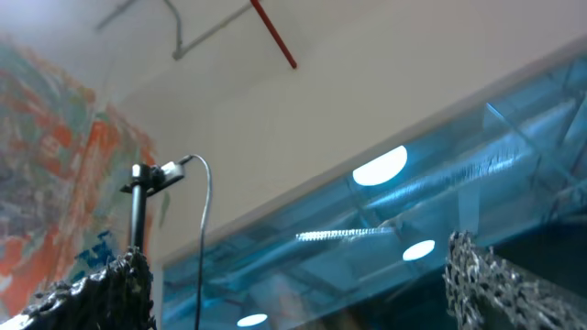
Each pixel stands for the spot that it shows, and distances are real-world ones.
The estimated distance from the spot at pixel (328,258) to the spot at pixel (171,271) is 3.1 ft.
From the viewpoint of this photo, the spot at pixel (264,122) is 5.1 ft away.
Of the two, the spot at pixel (328,258) and the spot at pixel (468,93), the one nearest the camera is the spot at pixel (468,93).
Of the spot at pixel (171,271) and the spot at pixel (48,158), the one nearer the lens is the spot at pixel (48,158).
